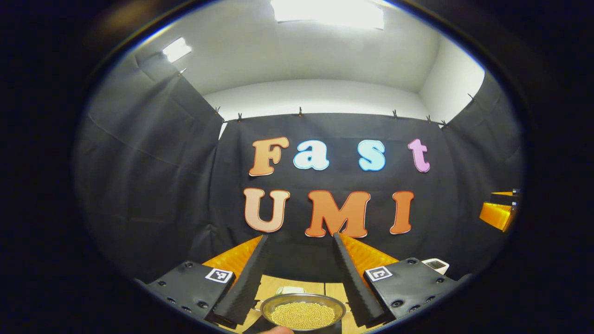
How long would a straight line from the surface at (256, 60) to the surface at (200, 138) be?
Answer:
197.0 centimetres
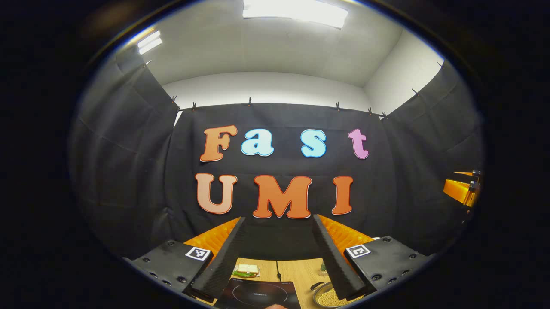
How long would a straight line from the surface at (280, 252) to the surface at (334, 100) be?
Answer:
248.2 centimetres
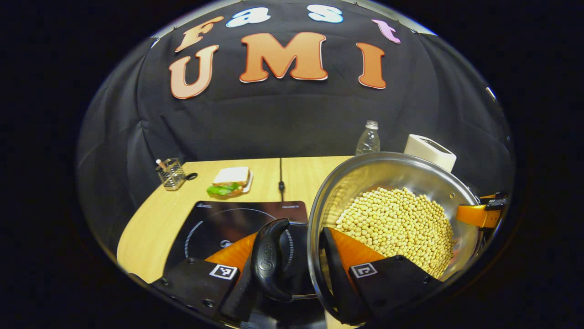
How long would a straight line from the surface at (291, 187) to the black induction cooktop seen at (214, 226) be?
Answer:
26.5 centimetres
